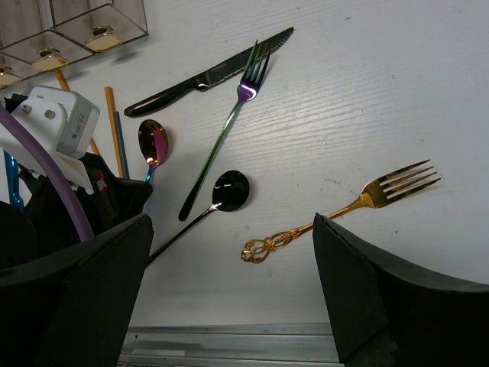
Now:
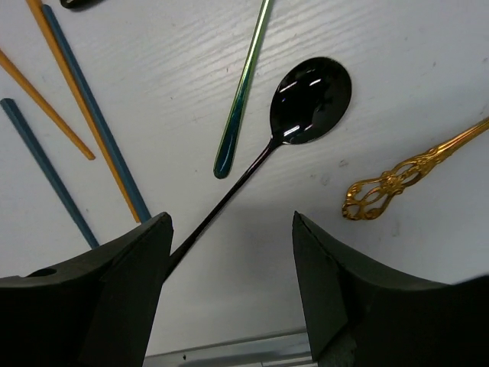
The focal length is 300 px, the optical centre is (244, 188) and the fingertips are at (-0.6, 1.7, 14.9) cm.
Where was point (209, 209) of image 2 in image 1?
[171, 237]
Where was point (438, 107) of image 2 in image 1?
[297, 208]
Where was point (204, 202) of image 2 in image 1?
[169, 232]
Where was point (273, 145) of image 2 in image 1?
[211, 209]
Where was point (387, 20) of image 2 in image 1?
[277, 158]
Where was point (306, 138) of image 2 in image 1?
[227, 209]
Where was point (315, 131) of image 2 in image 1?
[231, 206]
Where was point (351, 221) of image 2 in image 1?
[245, 262]
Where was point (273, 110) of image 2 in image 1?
[213, 191]
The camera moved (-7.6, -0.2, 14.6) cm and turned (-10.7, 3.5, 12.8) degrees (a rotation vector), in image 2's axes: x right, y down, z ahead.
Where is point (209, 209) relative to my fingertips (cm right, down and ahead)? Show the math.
Same point in image 1: (171, 237)
Lens distortion: small
With the camera's turn undone = (171, 237) rotated by (10.7, -3.5, -12.8) degrees = (159, 198)
Disparity in x = 159 - 209 = -50 px
Pixels from centre = 159 - 244 = -85 px
Depth = (focal length * move right - pixels from centre * move ahead) / disparity = (300 * (-7.6) - (-85) * 14.6) / (-50) = (-2280 - (-1241)) / (-50) = -1039 / (-50) = 20.8 cm
Right of the camera = (x - centre x) * depth / focal length = (209 - 244) * 20.8 / 300 = -2.4 cm
Down from the camera = (y - centre y) * depth / focal length = (209 - 188) * 20.8 / 300 = 1.5 cm
Offset = (right, down, depth) - fingertips = (-2.4, 1.5, 20.8) - (-0.6, 1.7, 14.9) = (-1.8, -0.2, 5.9) cm
Would the fingertips close on that exact spot? no
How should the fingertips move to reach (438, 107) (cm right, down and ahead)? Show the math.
Same point in image 1: (297, 208)
Lens distortion: small
With the camera's turn undone = (297, 208) rotated by (10.7, -3.5, -12.8) degrees = (276, 142)
Disparity in x = 276 - 438 = -162 px
Pixels from centre = 276 - 244 = 32 px
Depth = (focal length * move right - pixels from centre * move ahead) / disparity = (300 * (-7.6) - 32 * 14.6) / (-162) = (-2280 - 467.2) / (-162) = -2747.2 / (-162) = 17.0 cm
Right of the camera = (x - centre x) * depth / focal length = (438 - 244) * 17.0 / 300 = 11.0 cm
Down from the camera = (y - centre y) * depth / focal length = (107 - 188) * 17.0 / 300 = -4.6 cm
Offset = (right, down, depth) - fingertips = (11.0, -4.6, 17.0) - (-0.6, 1.7, 14.9) = (11.6, -6.3, 2.1) cm
Would the fingertips close on that exact spot? no
